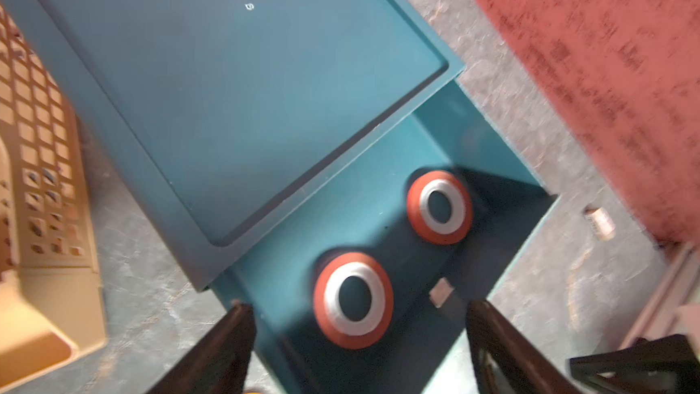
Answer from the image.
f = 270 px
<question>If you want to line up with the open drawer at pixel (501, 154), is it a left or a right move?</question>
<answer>Right, that's it.</answer>
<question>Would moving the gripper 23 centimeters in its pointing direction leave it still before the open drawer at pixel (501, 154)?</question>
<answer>nope</answer>
